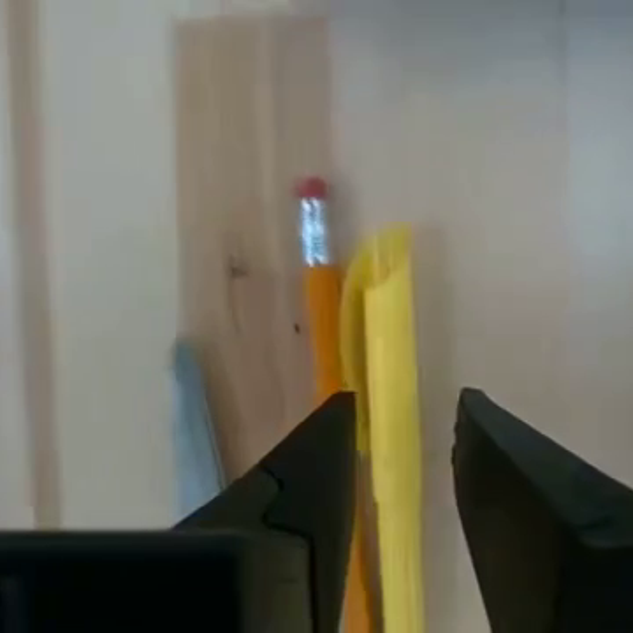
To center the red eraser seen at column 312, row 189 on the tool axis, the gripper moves 1.9 cm left and 3.8 cm up.
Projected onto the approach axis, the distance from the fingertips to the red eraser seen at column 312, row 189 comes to 3.6 cm.
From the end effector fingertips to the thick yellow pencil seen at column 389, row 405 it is 1.4 cm.
